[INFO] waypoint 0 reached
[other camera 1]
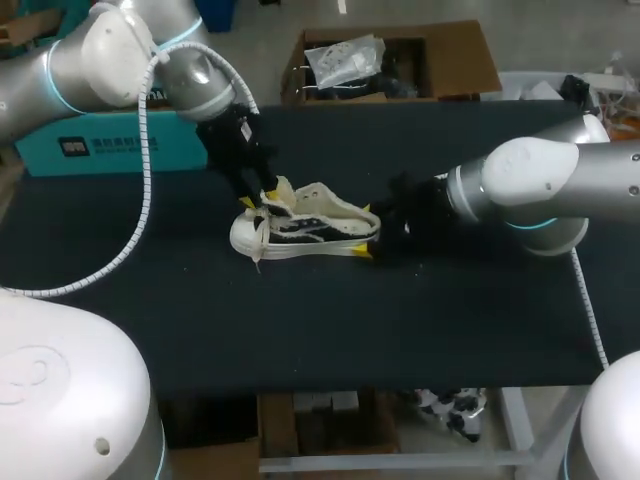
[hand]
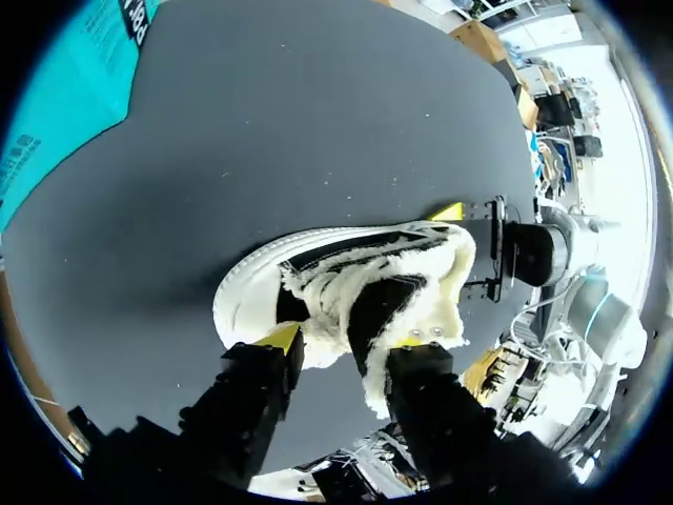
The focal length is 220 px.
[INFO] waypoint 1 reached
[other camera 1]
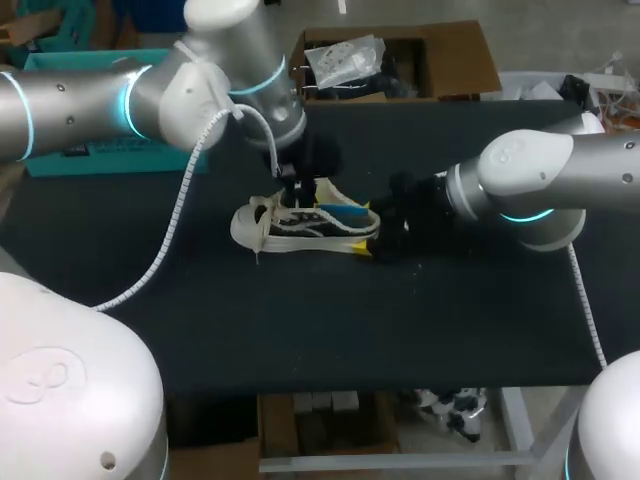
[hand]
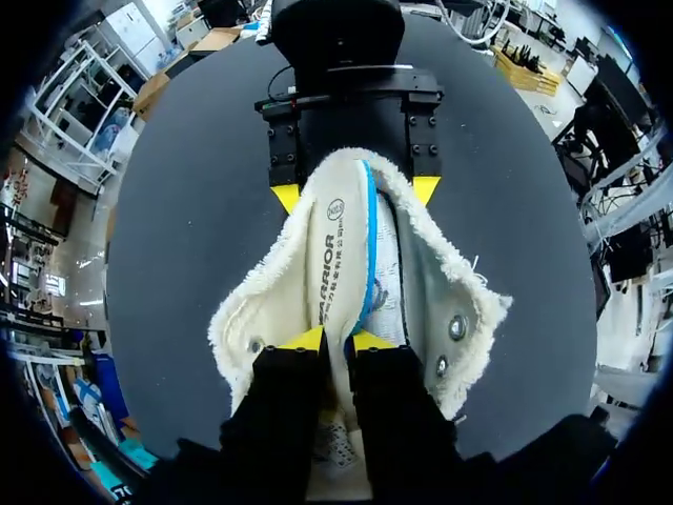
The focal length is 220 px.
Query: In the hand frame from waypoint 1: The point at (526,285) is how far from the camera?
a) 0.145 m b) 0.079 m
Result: a
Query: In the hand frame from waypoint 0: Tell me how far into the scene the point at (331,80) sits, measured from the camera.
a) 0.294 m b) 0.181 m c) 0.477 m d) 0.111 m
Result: b
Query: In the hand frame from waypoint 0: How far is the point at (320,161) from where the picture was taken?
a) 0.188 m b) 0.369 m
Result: a
